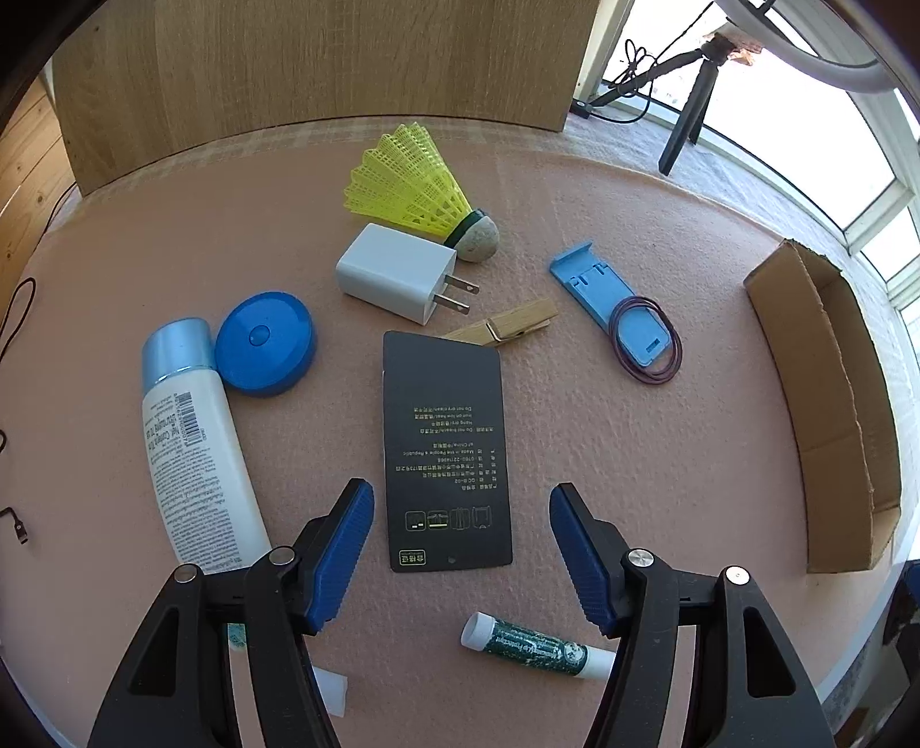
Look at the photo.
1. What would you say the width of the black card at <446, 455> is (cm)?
4.9 cm
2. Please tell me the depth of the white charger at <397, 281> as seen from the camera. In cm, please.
14.4 cm
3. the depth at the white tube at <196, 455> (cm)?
10.3 cm
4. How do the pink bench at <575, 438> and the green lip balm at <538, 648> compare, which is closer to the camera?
the green lip balm
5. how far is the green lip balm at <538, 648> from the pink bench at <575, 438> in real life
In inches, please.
3.7 in
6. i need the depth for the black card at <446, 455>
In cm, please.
13.8 cm
